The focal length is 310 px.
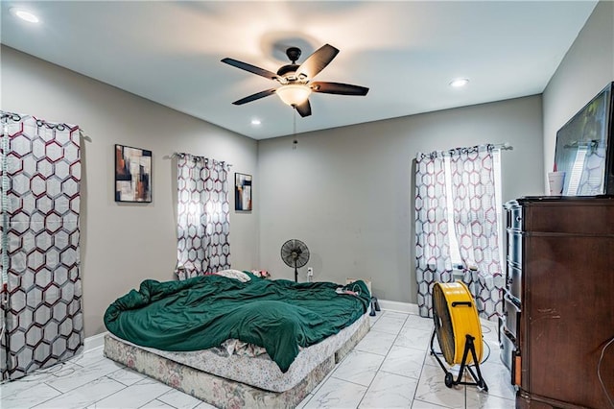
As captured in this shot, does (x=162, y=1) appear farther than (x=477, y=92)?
No

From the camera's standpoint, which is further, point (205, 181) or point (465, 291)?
point (205, 181)

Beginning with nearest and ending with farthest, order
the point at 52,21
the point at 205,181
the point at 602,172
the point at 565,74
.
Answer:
1. the point at 602,172
2. the point at 52,21
3. the point at 565,74
4. the point at 205,181

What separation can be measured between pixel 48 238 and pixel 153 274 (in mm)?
1134

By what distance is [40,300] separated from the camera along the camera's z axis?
251 centimetres

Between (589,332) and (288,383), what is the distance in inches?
65.5

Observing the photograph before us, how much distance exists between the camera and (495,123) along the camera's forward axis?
3.59 metres

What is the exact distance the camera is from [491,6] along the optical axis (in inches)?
76.7

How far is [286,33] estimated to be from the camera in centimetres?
223

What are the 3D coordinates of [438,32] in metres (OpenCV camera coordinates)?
(0.96, -1.26, 2.23)

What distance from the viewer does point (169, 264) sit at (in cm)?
368

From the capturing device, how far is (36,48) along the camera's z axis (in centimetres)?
244

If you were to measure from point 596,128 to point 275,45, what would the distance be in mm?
2208

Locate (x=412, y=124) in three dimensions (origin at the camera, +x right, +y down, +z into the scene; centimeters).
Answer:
(140, -107, 407)

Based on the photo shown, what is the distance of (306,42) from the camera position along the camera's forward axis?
2352mm

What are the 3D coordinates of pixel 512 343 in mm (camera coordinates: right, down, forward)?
(1345, 906, 1996)

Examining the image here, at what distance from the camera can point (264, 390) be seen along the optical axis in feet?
6.30

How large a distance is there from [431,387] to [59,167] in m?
3.52

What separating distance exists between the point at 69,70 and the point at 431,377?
409 centimetres

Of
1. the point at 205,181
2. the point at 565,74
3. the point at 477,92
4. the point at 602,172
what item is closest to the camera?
the point at 602,172

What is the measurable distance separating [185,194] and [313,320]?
2.38 metres

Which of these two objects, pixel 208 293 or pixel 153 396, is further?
pixel 208 293

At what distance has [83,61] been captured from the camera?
2646mm
